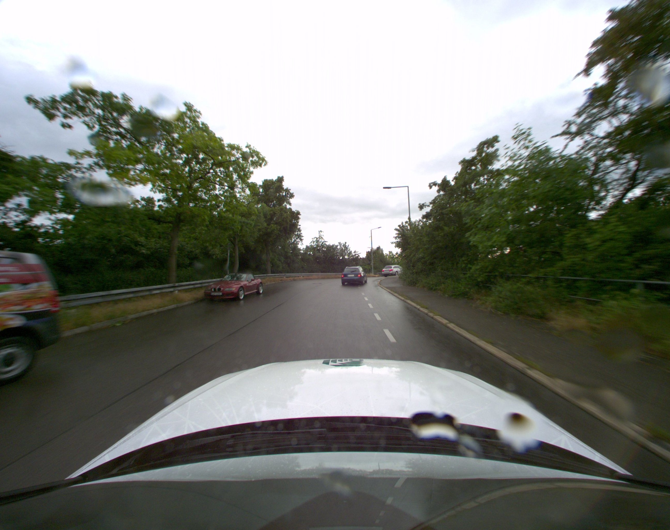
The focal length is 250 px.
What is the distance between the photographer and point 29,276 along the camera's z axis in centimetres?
386

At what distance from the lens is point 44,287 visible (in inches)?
158

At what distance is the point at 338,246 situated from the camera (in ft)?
142

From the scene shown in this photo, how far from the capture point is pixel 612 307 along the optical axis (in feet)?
14.3

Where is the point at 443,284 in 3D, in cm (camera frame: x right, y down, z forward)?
(517, 101, 1246)

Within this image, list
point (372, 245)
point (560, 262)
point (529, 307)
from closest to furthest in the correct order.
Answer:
point (560, 262) → point (529, 307) → point (372, 245)

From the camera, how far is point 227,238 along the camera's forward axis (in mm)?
17155

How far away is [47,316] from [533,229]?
10794mm

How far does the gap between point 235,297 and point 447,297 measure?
935 centimetres

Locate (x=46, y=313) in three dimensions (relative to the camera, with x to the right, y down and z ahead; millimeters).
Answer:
(-4683, 779, 4009)

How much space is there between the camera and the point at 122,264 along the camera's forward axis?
13.5m

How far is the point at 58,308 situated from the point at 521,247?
37.0 ft

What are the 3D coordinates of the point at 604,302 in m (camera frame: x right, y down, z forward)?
(4.51, 0.66, 4.27)

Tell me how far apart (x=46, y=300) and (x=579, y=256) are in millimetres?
10344

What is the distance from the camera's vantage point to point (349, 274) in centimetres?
1891

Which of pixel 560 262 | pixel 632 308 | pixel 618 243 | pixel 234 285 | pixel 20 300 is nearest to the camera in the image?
pixel 20 300

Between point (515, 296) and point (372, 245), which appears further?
point (372, 245)

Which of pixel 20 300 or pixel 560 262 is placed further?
pixel 560 262

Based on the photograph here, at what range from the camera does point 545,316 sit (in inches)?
241

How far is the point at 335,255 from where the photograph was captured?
4005 centimetres

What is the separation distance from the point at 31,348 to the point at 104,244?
1028 cm

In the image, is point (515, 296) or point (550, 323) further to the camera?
point (515, 296)

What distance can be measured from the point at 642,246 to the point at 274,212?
2216 centimetres
